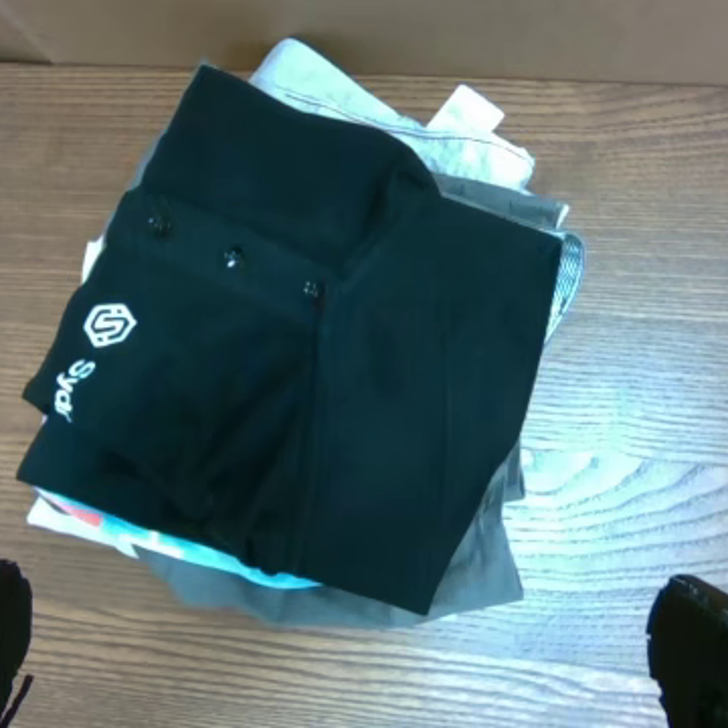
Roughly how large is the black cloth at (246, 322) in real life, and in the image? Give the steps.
Physical size: about 21.2 cm
Opposite edges: (96, 266), (520, 426)
Size in the image = sqrt((520 - 96)^2 + (426 - 266)^2) = 453 px
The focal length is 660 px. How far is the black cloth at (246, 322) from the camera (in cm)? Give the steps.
Depth = focal length * physical size / size in the image = 660 * 21.2 / 453 = 30.9 cm
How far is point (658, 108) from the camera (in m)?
0.44
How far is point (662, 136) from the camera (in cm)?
43.8
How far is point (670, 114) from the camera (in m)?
0.44
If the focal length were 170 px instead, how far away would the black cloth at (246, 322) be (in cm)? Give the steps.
Depth = focal length * physical size / size in the image = 170 * 21.2 / 453 = 8.0 cm
